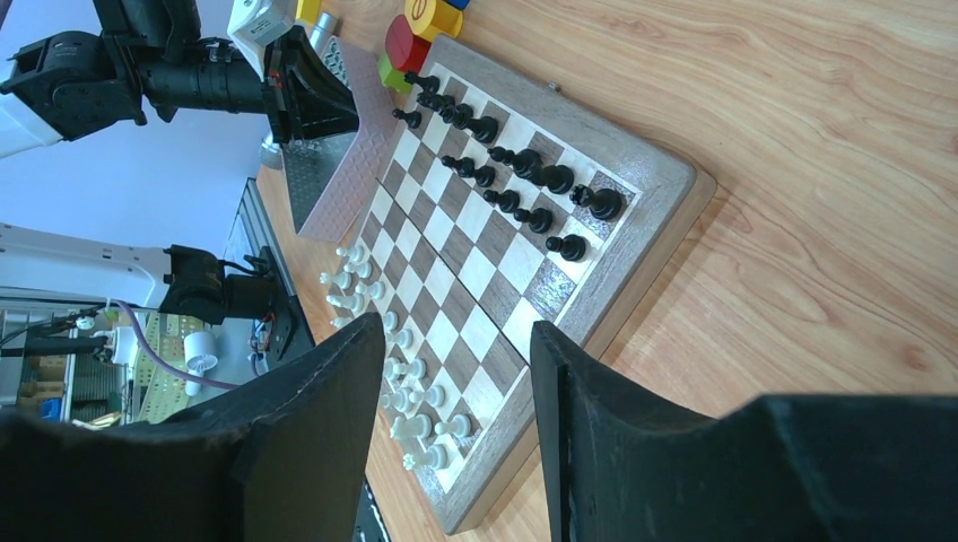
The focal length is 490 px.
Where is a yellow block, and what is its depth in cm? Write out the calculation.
Location: (430, 27)
Edges: (408, 20), (462, 20)
Span in the image = 462 - 408 = 54 px
Real span ≈ 5.0 cm
Distance = focal length × real span / span in the image = 490 × 5.0 / 54 = 45.4 cm
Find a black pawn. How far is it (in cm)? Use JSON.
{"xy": [569, 245], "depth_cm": 27.7}
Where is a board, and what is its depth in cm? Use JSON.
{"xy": [434, 228], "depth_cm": 38.9}
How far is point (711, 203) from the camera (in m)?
0.25
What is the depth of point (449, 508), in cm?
33.7
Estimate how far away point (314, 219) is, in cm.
52.1
